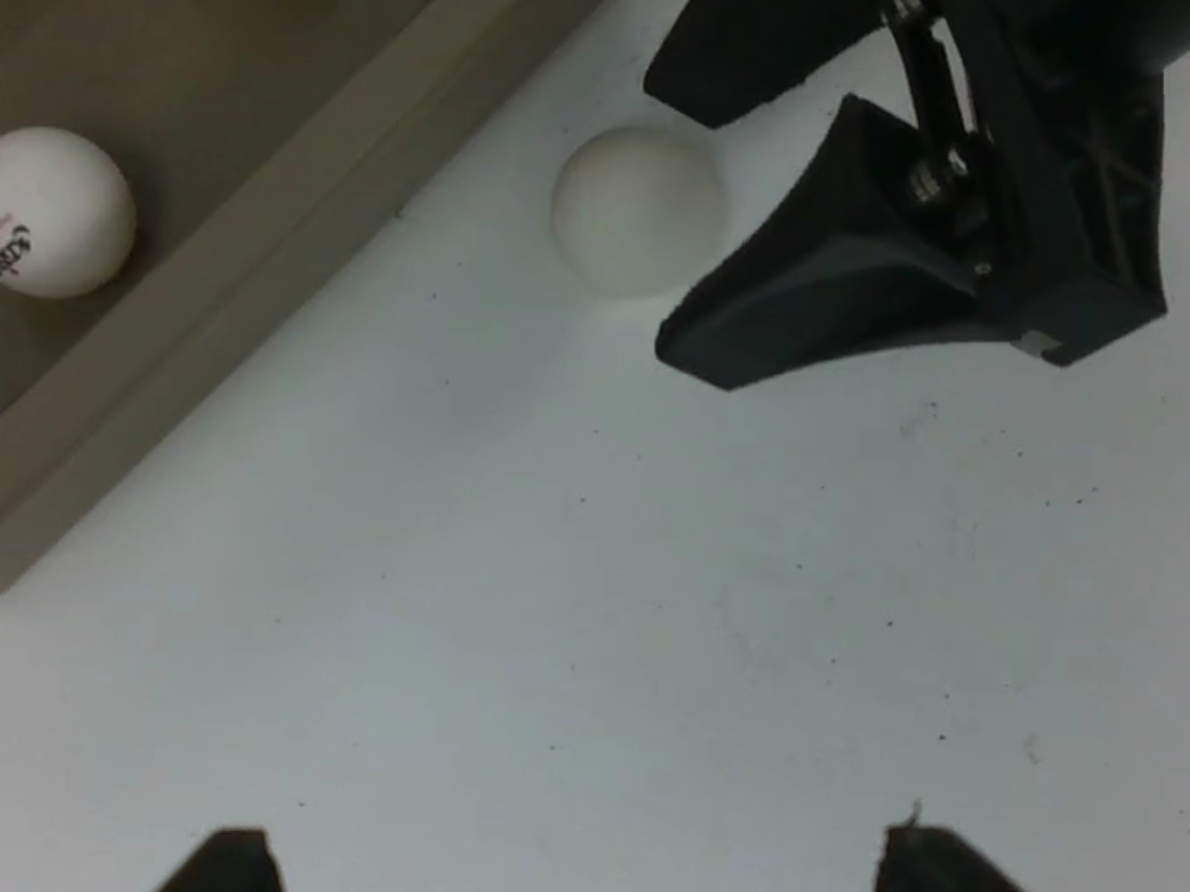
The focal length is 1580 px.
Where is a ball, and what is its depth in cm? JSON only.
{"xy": [48, 207], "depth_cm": 37.5}
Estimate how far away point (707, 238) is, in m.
0.40
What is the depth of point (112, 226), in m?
0.39
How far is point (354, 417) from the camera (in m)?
0.39
